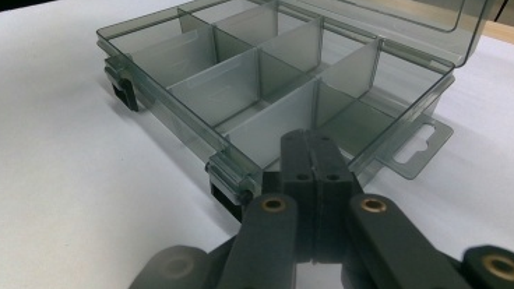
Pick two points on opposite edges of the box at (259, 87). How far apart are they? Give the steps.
Real size: about 20.0 cm
Edge pixels: (113, 87), (447, 87)
Size in the image = 447 - 113 = 334 px
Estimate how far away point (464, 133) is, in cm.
19.0
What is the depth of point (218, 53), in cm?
22.1
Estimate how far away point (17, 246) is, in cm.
13.9
